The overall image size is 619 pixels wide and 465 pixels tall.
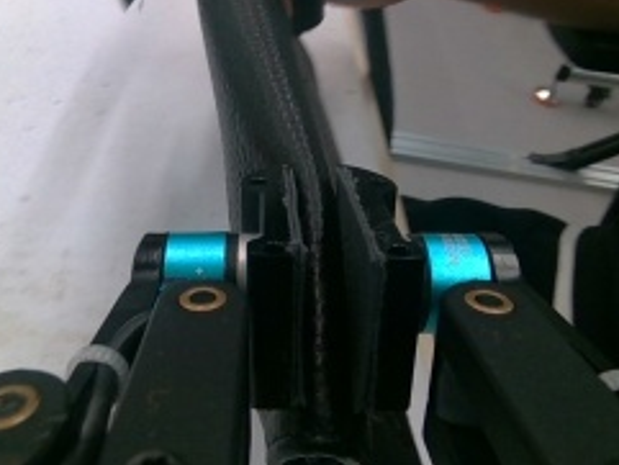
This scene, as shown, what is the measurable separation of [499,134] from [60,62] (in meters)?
1.297

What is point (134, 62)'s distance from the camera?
0.362 meters

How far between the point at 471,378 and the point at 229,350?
30mm

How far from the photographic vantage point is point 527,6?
1.202 ft

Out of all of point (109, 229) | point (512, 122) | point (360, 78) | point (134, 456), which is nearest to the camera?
point (134, 456)

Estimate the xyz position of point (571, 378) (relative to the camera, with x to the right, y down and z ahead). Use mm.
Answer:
(28, 16, 64)

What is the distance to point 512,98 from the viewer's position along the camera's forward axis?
1.590 meters

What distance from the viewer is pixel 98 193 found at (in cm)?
28.3

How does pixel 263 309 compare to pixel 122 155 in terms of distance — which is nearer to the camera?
pixel 263 309

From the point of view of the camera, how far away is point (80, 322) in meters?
0.235

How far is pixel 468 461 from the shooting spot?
0.255 feet

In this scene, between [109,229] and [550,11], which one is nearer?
[109,229]

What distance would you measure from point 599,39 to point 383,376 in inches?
14.73

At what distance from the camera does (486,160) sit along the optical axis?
1382mm

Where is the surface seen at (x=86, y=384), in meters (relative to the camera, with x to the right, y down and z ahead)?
(-0.026, 0.018, 0.065)

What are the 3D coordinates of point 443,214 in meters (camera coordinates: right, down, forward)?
(0.096, -0.014, 0.416)

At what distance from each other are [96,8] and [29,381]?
1.323 feet

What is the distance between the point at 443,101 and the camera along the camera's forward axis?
1514 mm

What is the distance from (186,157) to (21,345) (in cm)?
13.6

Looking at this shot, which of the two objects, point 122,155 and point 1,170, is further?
point 122,155

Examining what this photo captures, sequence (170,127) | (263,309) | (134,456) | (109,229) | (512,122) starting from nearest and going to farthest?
1. (134,456)
2. (263,309)
3. (109,229)
4. (170,127)
5. (512,122)

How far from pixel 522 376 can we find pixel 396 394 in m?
0.032

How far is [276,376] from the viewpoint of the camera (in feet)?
0.303
